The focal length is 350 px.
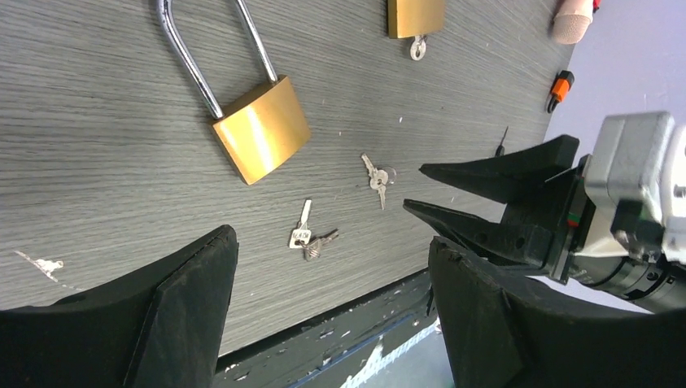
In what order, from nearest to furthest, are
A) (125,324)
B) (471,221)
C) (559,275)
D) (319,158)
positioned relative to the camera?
(125,324) → (559,275) → (471,221) → (319,158)

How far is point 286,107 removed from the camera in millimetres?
216

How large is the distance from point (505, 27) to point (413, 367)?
1.668ft

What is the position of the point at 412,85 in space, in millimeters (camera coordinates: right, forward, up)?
(65, 328, 102)

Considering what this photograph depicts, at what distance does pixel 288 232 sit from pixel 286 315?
0.08m

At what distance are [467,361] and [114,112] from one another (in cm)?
18.1

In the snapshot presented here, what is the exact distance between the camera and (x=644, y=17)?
0.62 metres

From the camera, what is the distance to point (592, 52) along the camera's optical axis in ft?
2.22

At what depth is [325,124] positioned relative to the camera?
26.5 centimetres

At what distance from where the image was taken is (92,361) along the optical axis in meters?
0.06

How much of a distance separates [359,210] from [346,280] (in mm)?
74

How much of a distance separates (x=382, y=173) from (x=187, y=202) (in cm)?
18.5

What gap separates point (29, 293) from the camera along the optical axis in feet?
0.54

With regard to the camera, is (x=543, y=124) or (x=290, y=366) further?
(x=543, y=124)

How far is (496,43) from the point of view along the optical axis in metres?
0.42

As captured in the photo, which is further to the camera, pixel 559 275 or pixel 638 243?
pixel 559 275

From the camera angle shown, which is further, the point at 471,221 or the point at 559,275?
the point at 471,221

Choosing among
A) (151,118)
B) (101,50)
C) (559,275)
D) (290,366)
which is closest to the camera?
(101,50)

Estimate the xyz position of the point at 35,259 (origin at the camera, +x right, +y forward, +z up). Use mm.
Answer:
(-142, 161, -31)

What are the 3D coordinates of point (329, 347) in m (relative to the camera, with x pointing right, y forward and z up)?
(-0.014, 0.365, -0.160)

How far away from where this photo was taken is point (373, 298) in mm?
400

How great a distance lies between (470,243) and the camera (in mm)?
248

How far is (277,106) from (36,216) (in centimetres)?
12.9
